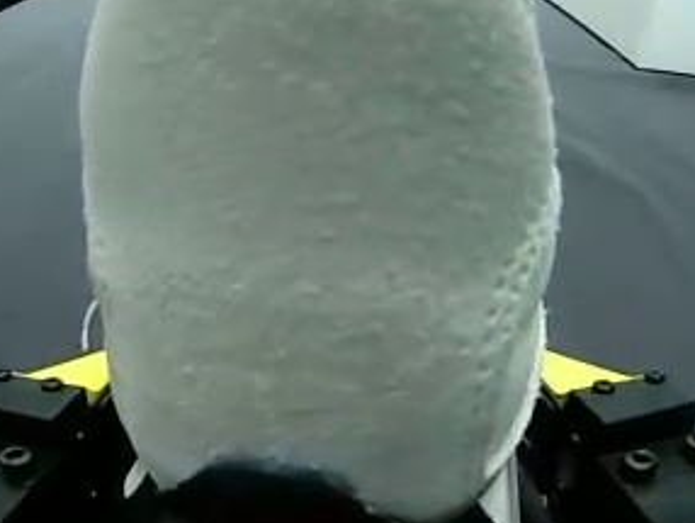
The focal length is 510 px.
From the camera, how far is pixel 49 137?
23.5cm

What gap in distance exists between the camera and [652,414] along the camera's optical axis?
6.9 centimetres

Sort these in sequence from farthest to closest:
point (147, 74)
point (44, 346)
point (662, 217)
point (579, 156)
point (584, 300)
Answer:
point (579, 156) → point (662, 217) → point (584, 300) → point (44, 346) → point (147, 74)

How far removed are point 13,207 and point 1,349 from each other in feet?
0.27

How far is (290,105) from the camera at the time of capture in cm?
5.1

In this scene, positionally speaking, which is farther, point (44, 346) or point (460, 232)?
point (44, 346)

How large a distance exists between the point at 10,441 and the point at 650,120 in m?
0.34

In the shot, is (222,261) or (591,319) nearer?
(222,261)

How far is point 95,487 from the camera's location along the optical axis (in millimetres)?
79

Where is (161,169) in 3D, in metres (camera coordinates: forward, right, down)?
(0.055, -0.021, -0.010)

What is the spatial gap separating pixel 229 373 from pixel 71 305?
0.12 metres

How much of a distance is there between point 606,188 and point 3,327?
0.835 ft

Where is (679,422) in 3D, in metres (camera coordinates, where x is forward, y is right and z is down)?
(0.069, 0.054, 0.029)

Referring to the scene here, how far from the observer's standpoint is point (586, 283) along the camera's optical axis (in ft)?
0.56

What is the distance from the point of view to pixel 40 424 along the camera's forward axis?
0.07 meters

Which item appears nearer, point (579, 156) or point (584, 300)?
point (584, 300)

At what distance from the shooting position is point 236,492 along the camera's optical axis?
0.213ft

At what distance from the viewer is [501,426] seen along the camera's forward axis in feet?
0.23

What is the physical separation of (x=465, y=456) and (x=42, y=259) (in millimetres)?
166

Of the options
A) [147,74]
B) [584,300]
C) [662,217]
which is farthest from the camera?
[662,217]

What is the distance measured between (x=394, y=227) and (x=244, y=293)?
0.02 m

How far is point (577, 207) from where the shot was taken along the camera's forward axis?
0.677 ft

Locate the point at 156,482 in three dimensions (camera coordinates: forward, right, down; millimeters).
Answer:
(75, -30, 38)
